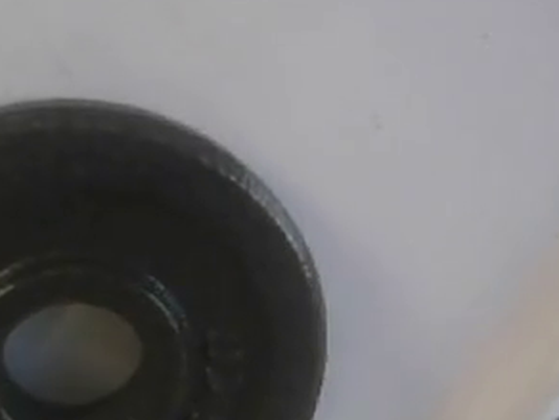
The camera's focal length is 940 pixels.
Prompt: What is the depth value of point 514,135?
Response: 19.2 cm or so.

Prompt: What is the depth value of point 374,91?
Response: 18.4 cm or so.

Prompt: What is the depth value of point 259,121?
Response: 18.0 cm or so.

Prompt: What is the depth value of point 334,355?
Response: 19.4 cm or so.

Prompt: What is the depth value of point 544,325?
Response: 20.4 cm or so.

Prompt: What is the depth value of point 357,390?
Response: 19.7 cm or so.

